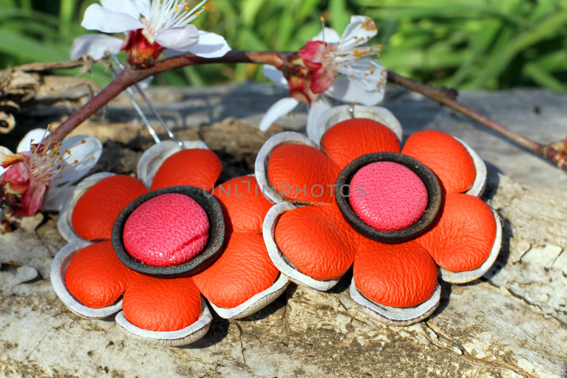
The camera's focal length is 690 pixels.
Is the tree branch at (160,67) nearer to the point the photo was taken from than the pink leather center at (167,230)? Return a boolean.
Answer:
false
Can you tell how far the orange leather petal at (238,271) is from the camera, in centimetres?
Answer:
approximately 15.7 centimetres
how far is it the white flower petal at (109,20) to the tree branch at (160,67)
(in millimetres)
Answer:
approximately 23 millimetres
